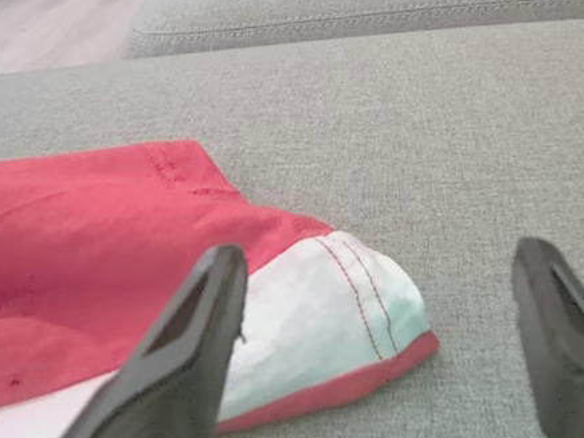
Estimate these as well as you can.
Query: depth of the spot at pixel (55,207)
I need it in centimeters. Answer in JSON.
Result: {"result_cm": 20.3}
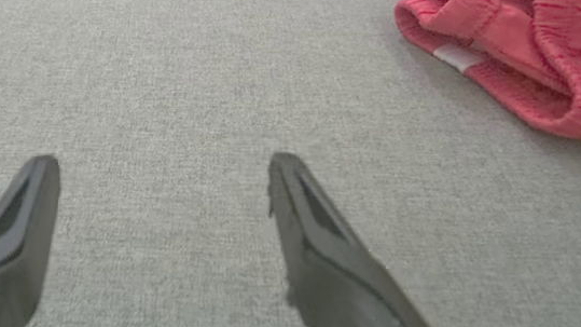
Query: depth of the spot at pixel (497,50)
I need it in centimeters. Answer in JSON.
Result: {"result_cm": 23.5}
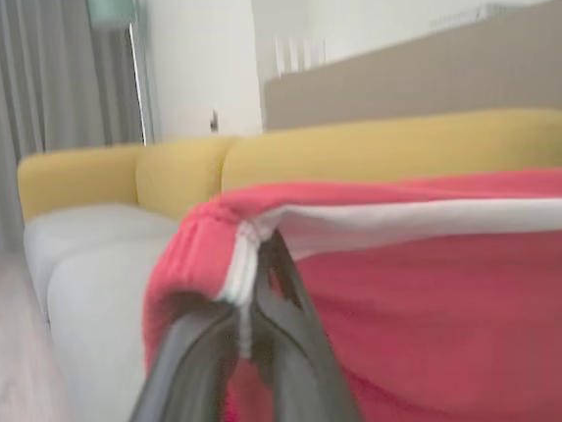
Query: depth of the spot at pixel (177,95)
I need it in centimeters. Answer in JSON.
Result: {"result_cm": 287.5}
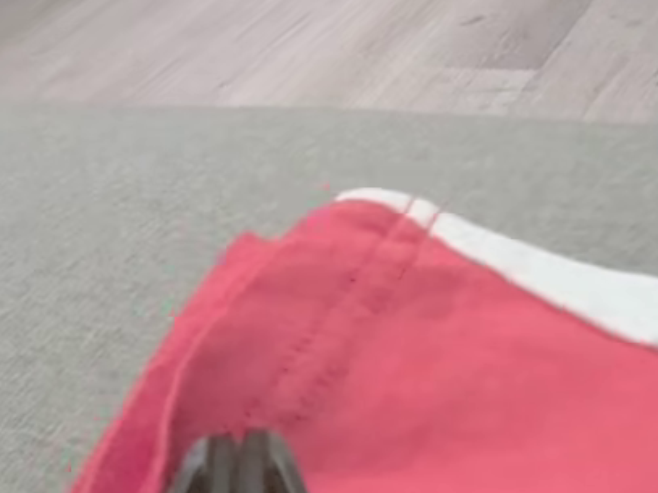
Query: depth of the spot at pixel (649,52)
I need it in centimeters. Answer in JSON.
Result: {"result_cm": 108.6}
